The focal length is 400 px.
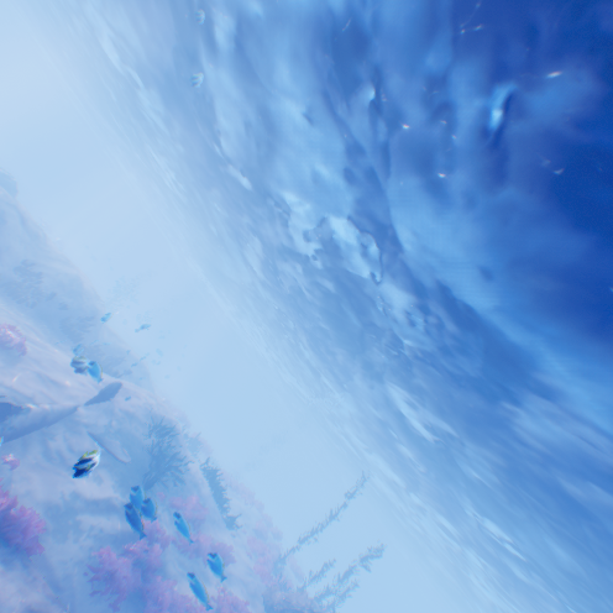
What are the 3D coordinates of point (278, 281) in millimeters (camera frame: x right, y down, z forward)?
(-1886, -1659, 26080)

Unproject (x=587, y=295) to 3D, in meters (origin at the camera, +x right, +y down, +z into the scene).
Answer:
(5.53, -0.20, 8.06)

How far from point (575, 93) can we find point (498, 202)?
250 cm

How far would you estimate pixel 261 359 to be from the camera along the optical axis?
62380mm

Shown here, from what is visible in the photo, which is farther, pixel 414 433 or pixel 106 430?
pixel 414 433

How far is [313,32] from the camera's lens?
32.0 ft

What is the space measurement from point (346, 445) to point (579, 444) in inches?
1394

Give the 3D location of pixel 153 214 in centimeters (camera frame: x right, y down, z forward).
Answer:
(-2526, -1514, 6428)

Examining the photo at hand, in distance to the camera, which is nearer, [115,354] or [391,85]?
[391,85]

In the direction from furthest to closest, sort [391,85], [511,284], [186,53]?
[186,53], [511,284], [391,85]

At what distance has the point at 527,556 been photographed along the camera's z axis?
1942 centimetres

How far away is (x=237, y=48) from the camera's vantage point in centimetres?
1296

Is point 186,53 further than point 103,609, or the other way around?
point 186,53

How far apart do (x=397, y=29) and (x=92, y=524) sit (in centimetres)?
1467

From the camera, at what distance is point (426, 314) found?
1341 centimetres

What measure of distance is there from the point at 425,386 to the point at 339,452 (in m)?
39.9

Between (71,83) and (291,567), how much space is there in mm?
61319

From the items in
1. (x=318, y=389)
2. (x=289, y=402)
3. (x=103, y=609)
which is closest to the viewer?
(x=103, y=609)

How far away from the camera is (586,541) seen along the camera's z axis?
1394 centimetres

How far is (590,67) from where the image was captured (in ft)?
19.0

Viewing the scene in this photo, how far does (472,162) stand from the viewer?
8321 mm

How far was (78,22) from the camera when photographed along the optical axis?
28.3 meters

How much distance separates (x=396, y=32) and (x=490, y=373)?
31.5 feet
